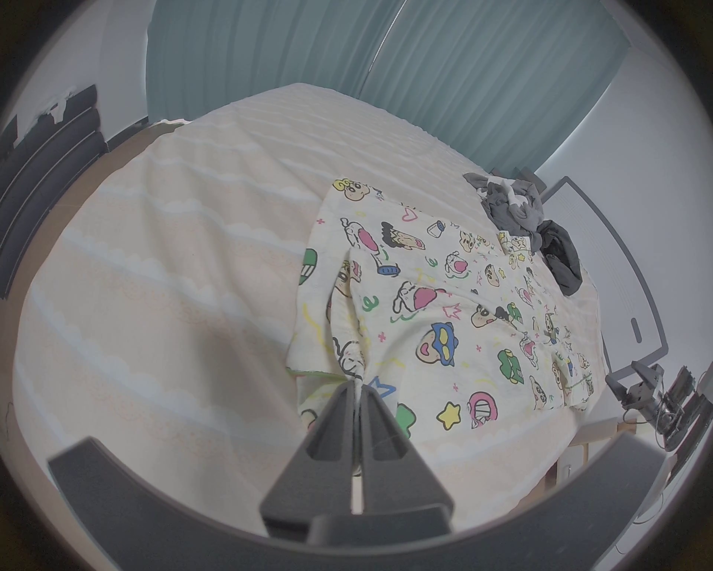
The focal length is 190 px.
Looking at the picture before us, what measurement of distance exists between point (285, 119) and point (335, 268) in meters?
0.410

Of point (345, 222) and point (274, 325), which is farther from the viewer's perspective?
point (345, 222)

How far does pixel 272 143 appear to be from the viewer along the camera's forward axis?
0.248 metres

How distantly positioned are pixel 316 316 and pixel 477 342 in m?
0.154

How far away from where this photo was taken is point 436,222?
0.268 meters

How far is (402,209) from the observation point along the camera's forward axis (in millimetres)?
249

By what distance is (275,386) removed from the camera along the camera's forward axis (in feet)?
0.341

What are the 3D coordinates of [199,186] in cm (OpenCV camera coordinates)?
(-17.0, -10.7, 15.7)

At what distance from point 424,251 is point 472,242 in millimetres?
134

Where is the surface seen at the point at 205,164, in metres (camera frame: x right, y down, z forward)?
(-0.191, -0.152, 0.177)

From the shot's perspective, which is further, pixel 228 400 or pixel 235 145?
pixel 235 145

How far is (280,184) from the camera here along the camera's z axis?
20.0 centimetres

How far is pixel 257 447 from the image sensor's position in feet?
0.270

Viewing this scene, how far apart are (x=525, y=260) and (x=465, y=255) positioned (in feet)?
0.921

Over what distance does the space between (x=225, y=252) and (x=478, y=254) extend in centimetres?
34.1

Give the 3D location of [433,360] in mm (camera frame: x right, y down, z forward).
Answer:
(57, 56, 131)

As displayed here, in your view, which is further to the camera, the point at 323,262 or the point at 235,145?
the point at 235,145

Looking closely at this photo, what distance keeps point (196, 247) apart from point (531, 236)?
0.693 metres

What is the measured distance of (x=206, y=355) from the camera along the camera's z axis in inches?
3.81

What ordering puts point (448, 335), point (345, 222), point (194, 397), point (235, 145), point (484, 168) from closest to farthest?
point (194, 397)
point (448, 335)
point (345, 222)
point (235, 145)
point (484, 168)

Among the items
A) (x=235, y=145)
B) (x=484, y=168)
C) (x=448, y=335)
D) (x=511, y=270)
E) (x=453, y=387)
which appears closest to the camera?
(x=453, y=387)

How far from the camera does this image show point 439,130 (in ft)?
3.504

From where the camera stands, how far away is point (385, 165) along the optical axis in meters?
0.338
